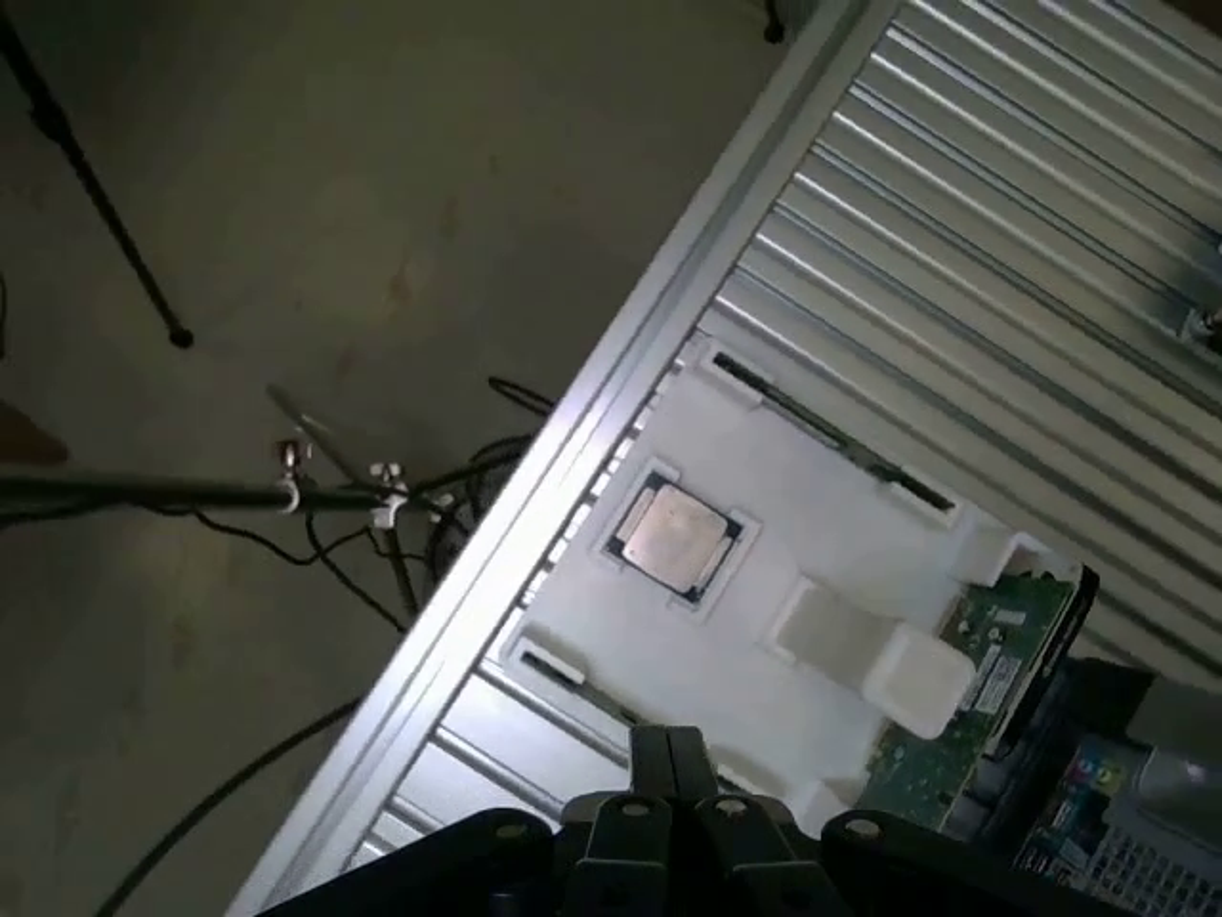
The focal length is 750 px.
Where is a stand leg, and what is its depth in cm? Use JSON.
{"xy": [48, 115], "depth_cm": 82.8}
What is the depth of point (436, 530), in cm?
108.2
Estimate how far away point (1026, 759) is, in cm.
37.1
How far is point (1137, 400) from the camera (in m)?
0.388
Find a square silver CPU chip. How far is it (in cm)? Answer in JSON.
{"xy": [673, 535], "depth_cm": 35.6}
